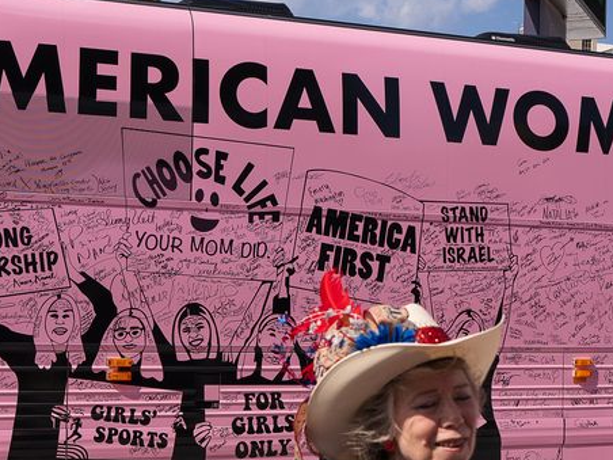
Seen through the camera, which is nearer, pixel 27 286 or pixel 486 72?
pixel 27 286

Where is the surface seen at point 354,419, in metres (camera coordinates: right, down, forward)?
(0.11, 0.45, 2.71)

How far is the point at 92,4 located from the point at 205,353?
95.8 inches

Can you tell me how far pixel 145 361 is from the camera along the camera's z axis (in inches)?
292

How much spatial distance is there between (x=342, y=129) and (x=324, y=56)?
0.54m

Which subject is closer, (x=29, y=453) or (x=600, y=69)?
(x=29, y=453)

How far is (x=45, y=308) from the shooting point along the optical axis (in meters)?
7.22

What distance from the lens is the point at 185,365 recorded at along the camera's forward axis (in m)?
7.51

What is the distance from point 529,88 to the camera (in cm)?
876

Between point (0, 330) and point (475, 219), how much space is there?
3524 millimetres

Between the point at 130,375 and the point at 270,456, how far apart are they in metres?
1.14

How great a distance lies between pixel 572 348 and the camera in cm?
878

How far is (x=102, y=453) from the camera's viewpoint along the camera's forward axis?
726 cm

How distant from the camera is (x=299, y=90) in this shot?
7945 mm

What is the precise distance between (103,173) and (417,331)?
16.5 feet

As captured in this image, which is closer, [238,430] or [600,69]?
[238,430]

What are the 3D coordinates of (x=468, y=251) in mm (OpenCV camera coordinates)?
(1197, 162, 8439)

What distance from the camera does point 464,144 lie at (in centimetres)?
843

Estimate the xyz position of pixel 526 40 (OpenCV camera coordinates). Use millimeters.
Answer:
(1745, -1503, 9087)

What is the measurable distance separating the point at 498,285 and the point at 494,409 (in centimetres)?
92

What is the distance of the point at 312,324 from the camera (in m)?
2.82
